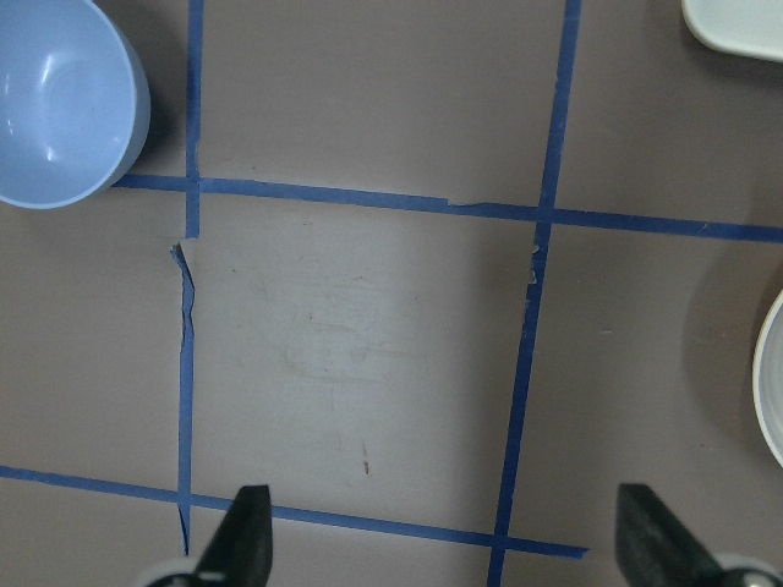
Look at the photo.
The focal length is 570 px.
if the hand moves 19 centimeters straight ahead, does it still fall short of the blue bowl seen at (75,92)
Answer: Yes.
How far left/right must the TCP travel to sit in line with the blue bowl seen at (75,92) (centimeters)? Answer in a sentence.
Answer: Centering the tool tip on the blue bowl seen at (75,92) calls for a sideways translation of 23.1 centimeters to the left.
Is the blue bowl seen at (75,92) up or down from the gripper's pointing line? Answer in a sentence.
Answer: To aim directly at the blue bowl seen at (75,92), the end effector must shift, in its own frame, up.
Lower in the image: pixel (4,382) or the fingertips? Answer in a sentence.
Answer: In the image, the fingertips appear lower than pixel (4,382).
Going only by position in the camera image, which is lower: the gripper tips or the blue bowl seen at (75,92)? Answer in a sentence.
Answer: The gripper tips are lower in the camera image.
